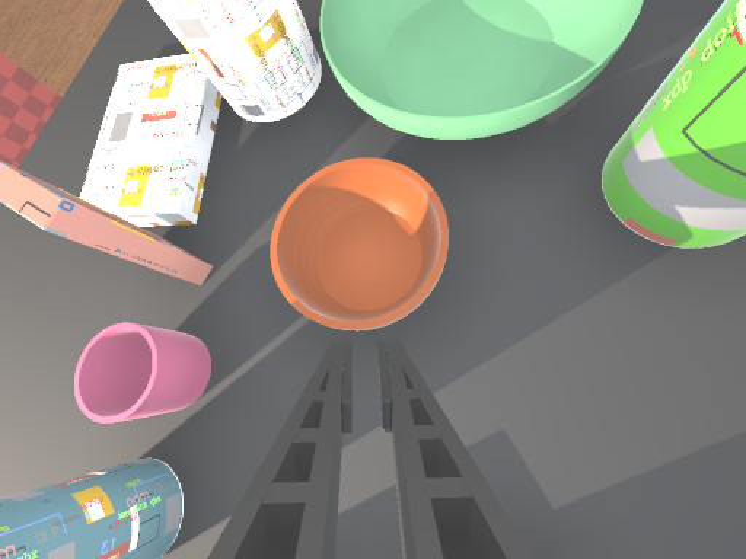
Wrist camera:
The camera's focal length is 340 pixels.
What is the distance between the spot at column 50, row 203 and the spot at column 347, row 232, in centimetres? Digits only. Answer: 14
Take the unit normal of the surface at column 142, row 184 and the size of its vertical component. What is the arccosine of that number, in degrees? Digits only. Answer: 0
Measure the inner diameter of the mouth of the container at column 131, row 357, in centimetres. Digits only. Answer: 4
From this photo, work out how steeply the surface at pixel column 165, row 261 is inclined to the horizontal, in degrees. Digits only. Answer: 90
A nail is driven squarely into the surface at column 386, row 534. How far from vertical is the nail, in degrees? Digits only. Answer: 0
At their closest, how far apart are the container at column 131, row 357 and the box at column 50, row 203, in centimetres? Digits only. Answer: 3
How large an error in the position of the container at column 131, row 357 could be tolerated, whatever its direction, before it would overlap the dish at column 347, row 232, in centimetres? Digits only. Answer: 7
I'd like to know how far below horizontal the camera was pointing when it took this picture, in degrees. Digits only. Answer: 71
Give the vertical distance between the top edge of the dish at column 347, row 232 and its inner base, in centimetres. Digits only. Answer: 3
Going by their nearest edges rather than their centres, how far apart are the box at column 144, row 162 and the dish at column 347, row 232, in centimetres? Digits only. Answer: 8
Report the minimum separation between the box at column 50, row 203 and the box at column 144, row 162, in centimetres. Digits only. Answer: 1
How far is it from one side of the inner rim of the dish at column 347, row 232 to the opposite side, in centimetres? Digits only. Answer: 9
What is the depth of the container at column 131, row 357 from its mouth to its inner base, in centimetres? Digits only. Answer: 4
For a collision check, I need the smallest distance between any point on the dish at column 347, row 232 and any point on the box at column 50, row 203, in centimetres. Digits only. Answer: 6
